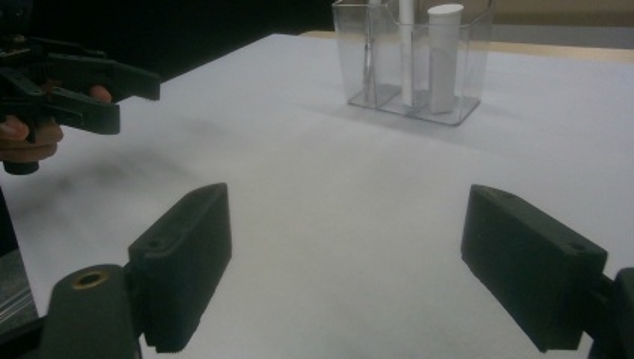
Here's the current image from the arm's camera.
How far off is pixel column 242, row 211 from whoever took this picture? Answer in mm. 251 mm
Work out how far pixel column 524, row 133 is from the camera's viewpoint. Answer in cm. 26.6 cm
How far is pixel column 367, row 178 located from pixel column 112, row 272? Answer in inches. 8.3 in
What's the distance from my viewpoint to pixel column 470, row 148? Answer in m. 0.264 m
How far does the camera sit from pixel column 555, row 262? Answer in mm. 65 mm
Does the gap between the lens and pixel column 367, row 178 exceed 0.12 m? Yes
